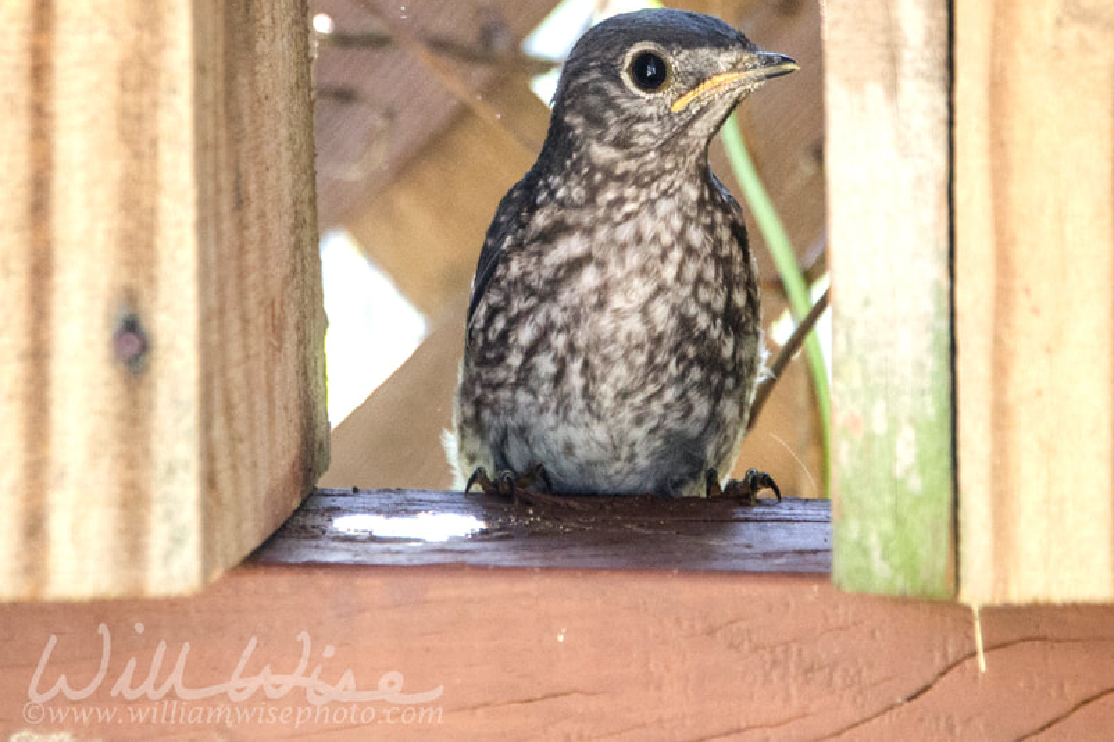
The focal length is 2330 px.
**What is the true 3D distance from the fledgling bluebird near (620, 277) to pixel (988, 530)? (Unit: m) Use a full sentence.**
The estimated distance from pixel (988, 530) to the fledgling bluebird near (620, 277) is 0.176 metres.

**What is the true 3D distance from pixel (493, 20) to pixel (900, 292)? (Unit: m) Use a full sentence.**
The estimated distance from pixel (900, 292) to pixel (493, 20) is 0.267 metres.

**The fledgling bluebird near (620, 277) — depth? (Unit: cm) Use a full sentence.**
The distance from the camera to the fledgling bluebird near (620, 277) is 51.2 centimetres.

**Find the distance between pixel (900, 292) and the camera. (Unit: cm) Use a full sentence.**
The camera sees pixel (900, 292) at a depth of 35.2 centimetres.

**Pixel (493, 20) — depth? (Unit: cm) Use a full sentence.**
From the lens, pixel (493, 20) is about 59.7 centimetres away.

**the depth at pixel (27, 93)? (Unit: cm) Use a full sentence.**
Along the camera's viewing axis, pixel (27, 93) is 35.8 centimetres out.

